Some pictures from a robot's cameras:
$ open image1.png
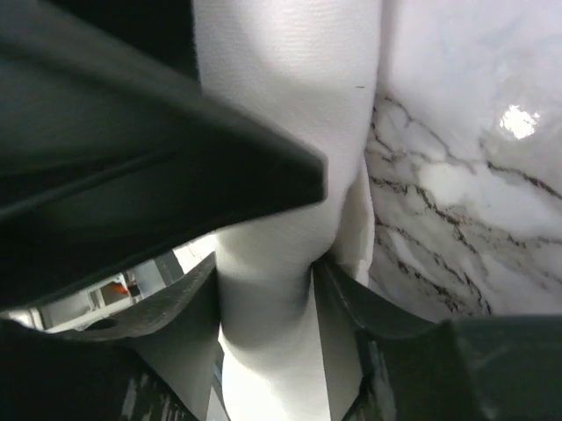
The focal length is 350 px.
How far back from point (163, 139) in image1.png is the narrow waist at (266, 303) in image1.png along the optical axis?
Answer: By about 57 mm.
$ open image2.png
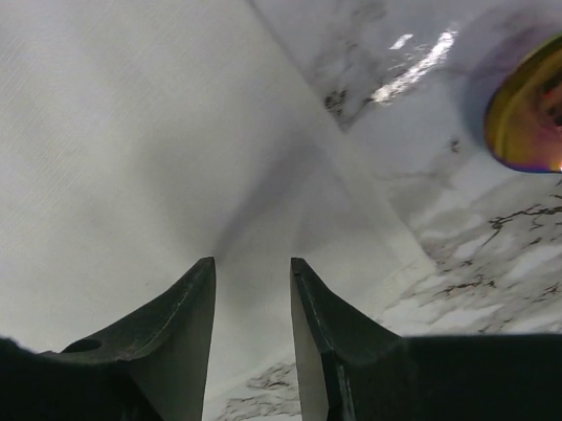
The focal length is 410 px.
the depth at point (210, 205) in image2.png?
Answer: Looks like 152 mm.
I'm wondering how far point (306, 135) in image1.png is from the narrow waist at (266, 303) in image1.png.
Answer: I get 59 mm.
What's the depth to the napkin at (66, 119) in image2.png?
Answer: Close to 137 mm.
